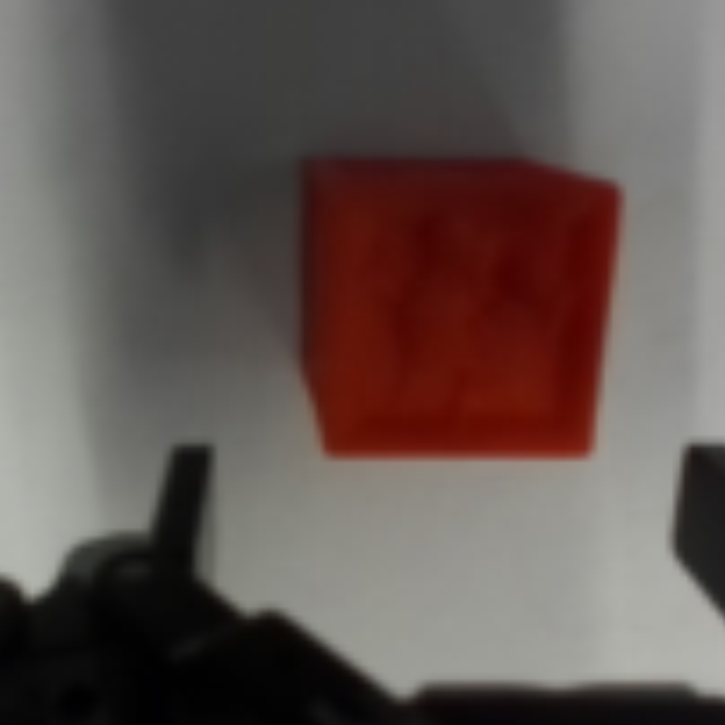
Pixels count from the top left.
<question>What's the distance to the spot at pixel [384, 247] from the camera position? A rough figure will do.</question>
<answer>Somewhere near 17 centimetres.</answer>
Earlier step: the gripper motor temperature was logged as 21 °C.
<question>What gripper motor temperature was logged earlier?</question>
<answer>The logged gripper motor temperature was 21 °C.</answer>
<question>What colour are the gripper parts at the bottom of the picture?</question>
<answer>The gripper parts are black.</answer>
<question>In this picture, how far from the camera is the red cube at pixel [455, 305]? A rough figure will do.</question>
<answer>Close to 17 centimetres.</answer>
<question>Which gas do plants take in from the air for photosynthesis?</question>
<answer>Carbon dioxide</answer>
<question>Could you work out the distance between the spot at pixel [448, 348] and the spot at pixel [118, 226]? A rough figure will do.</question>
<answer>It comes to 9 centimetres.</answer>
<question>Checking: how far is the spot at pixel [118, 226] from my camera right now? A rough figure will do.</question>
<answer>Its depth is about 21 centimetres.</answer>
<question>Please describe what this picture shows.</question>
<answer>A red cube sits on a pale surface with shadows across it, and parts of a black gripper show along the bottom and right edges.</answer>
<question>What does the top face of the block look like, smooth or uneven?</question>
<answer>The top face looks uneven, with a blurry raised and sunken pattern inside a border.</answer>
